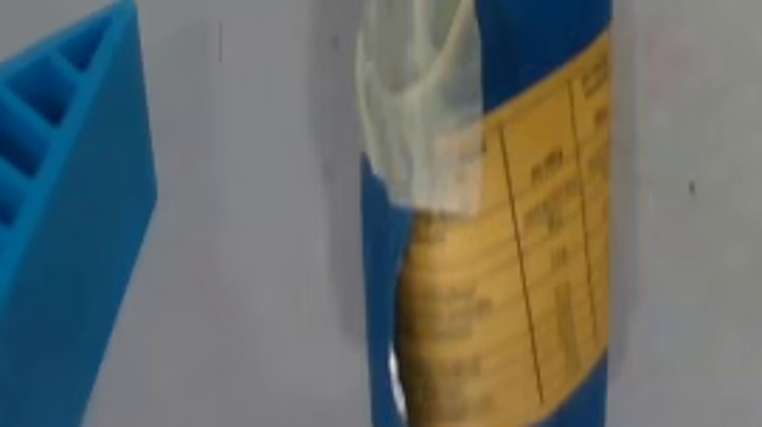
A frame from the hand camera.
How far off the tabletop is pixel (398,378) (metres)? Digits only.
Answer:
0.039
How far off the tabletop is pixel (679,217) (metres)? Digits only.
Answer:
0.000
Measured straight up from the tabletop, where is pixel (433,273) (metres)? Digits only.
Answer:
0.036
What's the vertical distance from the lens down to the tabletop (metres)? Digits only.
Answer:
0.224
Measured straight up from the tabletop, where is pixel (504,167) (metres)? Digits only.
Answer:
0.032
